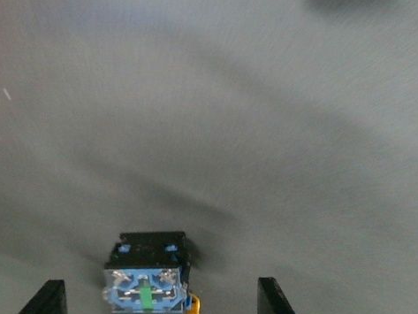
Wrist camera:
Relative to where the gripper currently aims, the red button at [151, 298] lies 3 mm left and 14 mm up.
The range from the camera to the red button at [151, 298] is 138 mm.
